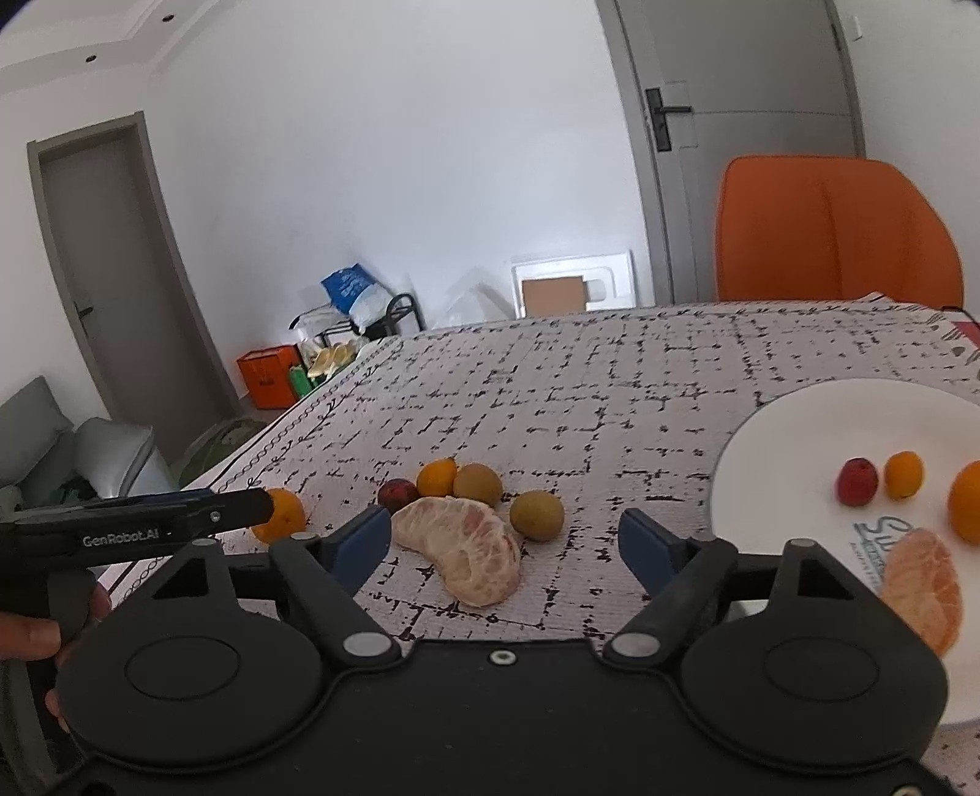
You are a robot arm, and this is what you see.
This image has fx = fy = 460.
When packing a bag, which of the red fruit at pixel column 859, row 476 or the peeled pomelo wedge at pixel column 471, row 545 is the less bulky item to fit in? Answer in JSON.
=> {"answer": "the red fruit"}
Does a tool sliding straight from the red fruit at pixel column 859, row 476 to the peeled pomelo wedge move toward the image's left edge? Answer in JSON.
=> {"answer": "yes"}
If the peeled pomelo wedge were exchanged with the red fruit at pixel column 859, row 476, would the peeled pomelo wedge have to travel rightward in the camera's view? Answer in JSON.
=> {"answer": "yes"}
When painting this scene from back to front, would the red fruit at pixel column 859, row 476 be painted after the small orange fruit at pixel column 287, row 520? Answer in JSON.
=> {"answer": "yes"}
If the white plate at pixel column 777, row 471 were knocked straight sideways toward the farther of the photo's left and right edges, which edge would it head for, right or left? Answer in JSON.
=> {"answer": "left"}
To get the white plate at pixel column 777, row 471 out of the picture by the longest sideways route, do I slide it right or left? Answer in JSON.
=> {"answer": "left"}
